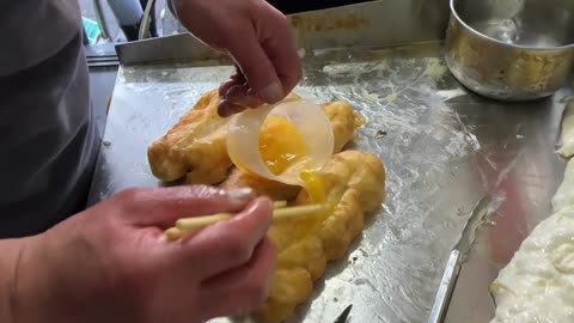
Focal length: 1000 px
Please give distance of the fried dough stick located at x=286, y=192 from the wooden chopstick located at x=224, y=217. -> ~26.1 cm
Please give distance of the point at x=486, y=209 from the golden fried dough located at x=194, y=145. -> ~29.2 cm
Please give distance of the yellow egg mixture in bowl located at x=284, y=144 from the point at x=47, y=115. -> ~22.5 cm
Please give distance of the point at x=54, y=92 from the point at x=416, y=154. -> ~36.7 cm
Between the wooden chopstick located at x=224, y=217 and the fried dough stick located at x=286, y=192, which is nearer the lens? -> the wooden chopstick
Depth to the yellow egg mixture in bowl, please. -> ~96.3 cm
Estimate the distance between the camera and the golden fried dough located at x=194, y=145. -> ~98.5 cm
